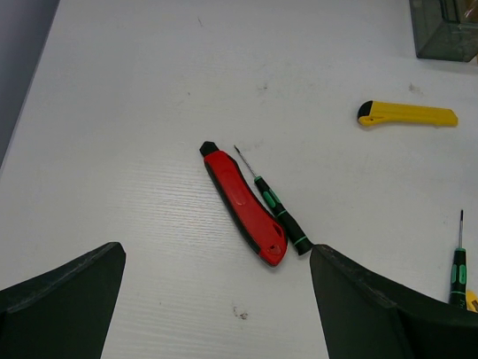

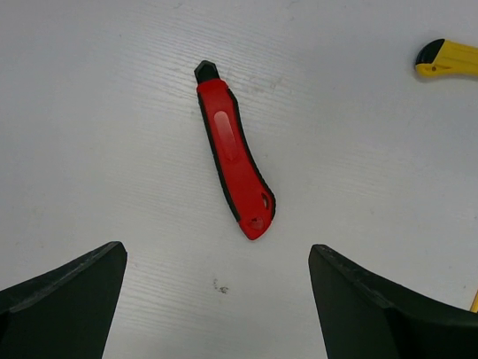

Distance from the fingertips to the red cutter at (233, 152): 155 mm.
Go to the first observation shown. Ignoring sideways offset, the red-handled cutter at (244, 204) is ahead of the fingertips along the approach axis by 148 mm.
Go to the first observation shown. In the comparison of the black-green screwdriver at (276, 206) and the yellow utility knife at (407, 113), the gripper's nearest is the black-green screwdriver.
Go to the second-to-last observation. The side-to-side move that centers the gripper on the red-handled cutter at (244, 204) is 21 mm right.
